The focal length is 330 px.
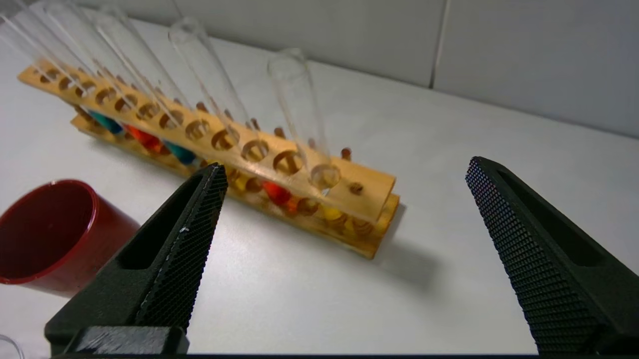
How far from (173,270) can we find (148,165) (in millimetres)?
333

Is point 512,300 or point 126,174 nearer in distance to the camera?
point 512,300

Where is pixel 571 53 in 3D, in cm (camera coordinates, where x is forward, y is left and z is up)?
(27.6, -21.4, 11.2)

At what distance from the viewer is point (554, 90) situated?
30.9cm

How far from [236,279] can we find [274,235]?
0.05 m

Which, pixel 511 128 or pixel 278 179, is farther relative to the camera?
pixel 511 128

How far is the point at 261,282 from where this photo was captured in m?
0.28

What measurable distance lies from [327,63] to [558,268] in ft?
1.29

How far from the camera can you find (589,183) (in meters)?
0.29

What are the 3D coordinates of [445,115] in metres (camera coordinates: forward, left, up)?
(0.354, -0.135, 0.074)

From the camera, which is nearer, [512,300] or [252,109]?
[512,300]

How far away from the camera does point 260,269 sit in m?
0.29

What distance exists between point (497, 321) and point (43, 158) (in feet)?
1.71

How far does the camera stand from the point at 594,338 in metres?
0.07

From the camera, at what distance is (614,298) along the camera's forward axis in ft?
0.23

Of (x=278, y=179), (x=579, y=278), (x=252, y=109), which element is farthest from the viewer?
(x=252, y=109)

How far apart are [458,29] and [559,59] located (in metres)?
0.09

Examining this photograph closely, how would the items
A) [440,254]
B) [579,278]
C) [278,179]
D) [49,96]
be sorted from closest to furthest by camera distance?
[579,278] → [278,179] → [440,254] → [49,96]

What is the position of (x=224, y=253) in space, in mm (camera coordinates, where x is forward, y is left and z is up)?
(300, 90, -64)

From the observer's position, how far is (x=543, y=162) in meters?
0.31

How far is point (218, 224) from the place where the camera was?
317mm

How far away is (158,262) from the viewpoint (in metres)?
0.08

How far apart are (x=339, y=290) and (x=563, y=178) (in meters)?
0.23
